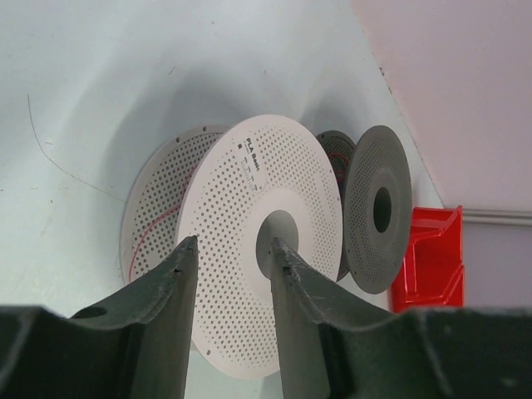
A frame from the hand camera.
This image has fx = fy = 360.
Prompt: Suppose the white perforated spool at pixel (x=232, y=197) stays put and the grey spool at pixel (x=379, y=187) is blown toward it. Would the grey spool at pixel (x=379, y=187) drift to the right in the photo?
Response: no

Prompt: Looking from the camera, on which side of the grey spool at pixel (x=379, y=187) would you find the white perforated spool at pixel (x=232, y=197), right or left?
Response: left

